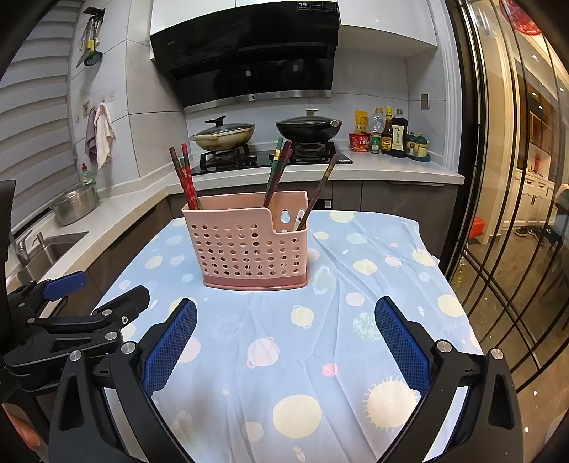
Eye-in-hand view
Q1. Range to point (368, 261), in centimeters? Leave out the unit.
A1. 40.2

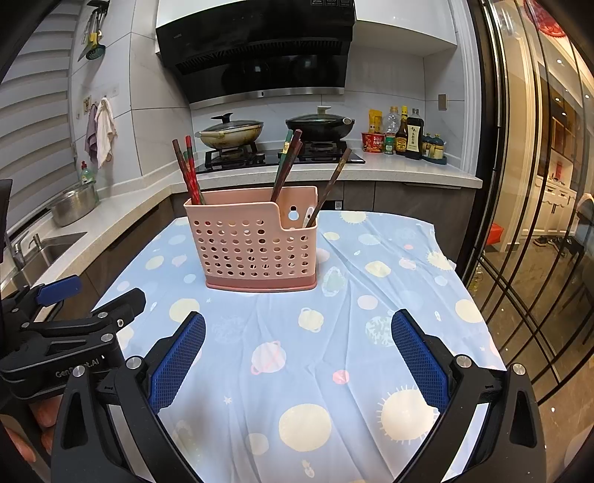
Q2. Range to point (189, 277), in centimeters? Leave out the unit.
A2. 38.2

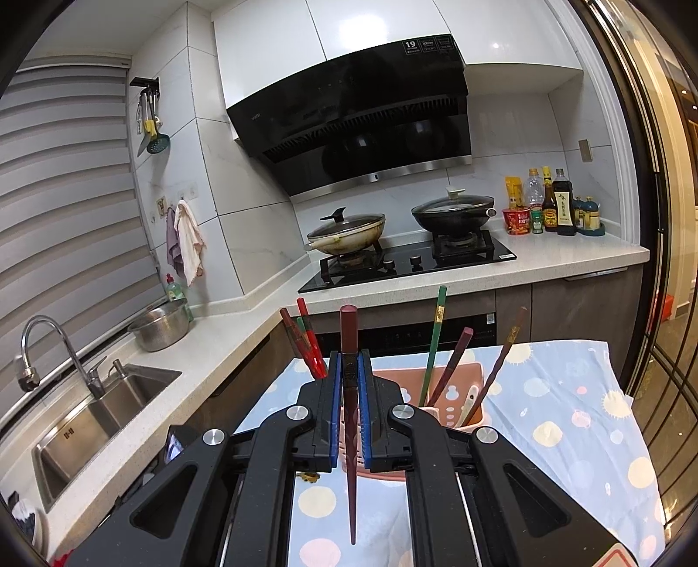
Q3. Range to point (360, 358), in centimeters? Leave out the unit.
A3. 11.6

